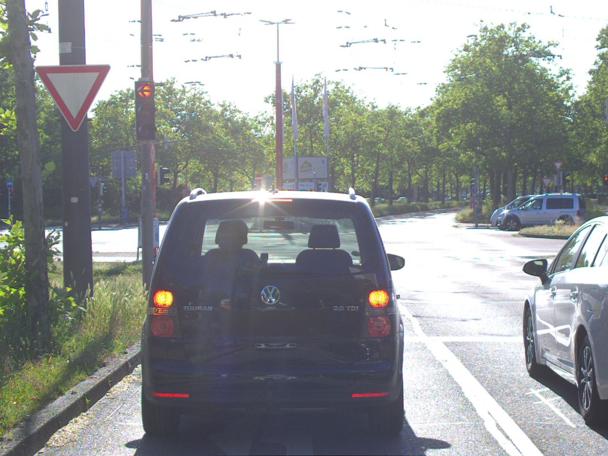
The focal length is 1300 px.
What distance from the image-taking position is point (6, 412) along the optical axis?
27.9 ft

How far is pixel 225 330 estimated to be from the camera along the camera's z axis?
8036 millimetres

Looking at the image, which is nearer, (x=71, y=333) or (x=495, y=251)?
(x=71, y=333)

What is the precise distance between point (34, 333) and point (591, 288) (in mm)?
5269

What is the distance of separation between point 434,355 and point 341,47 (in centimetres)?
1846

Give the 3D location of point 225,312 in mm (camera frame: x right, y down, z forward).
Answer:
(-484, 515, 8005)

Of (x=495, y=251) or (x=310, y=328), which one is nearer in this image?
(x=310, y=328)

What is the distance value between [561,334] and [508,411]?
1.09m

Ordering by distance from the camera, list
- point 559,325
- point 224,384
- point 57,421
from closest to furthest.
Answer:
point 224,384
point 57,421
point 559,325

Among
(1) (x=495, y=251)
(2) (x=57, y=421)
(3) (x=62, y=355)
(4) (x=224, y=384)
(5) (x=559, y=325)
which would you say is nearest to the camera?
(4) (x=224, y=384)

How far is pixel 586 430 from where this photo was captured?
8.82 metres

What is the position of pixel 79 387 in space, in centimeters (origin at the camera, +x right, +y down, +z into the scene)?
(-172, 122, 1003)

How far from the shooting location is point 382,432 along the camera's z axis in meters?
8.34

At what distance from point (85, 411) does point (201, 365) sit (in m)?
1.55

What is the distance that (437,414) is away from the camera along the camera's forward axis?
9.62 m

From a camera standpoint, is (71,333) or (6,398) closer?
(6,398)

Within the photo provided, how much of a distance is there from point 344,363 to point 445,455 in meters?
0.88

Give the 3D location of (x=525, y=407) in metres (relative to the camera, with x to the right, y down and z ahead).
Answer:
(1.68, 1.35, 9.86)

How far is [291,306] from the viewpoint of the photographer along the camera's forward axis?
7982 mm

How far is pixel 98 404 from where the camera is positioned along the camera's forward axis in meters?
9.76

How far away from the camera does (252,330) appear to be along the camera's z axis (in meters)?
8.07

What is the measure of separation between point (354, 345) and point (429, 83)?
33.2 m

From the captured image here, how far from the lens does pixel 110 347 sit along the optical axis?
12.4 m
